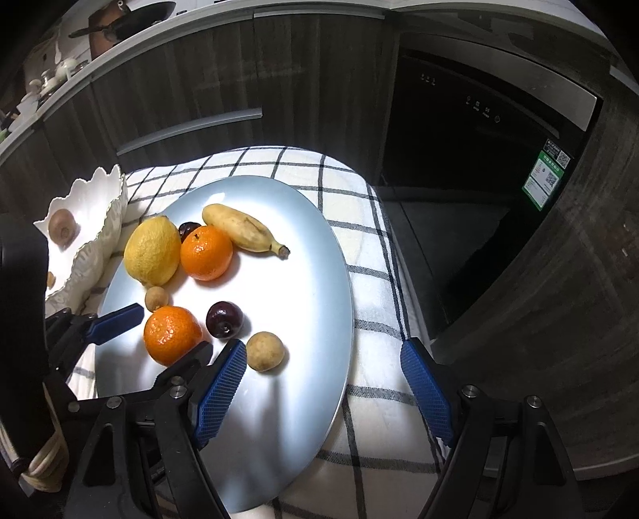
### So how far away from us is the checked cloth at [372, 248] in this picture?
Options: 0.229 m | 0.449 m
0.229 m

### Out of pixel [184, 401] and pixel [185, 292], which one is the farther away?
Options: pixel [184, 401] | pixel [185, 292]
pixel [185, 292]

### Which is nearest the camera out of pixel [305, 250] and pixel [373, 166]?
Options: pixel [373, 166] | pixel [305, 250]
pixel [305, 250]

